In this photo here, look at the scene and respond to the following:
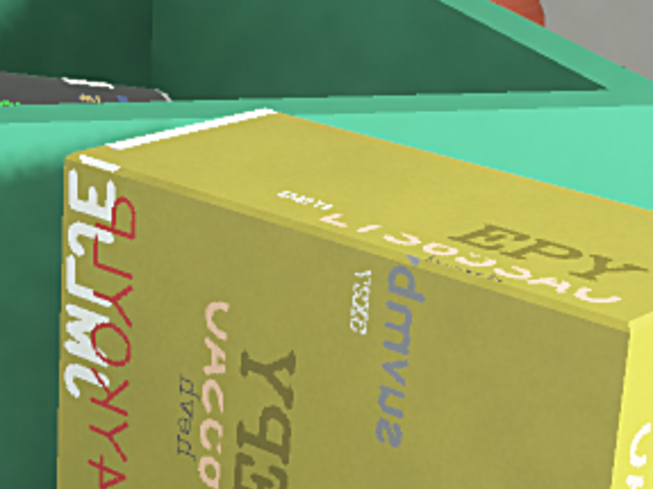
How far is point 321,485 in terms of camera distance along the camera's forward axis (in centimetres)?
23.9

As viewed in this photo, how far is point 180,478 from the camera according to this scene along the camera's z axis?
0.836 ft

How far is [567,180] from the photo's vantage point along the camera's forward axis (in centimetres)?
32.2

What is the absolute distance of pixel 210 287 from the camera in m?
0.245
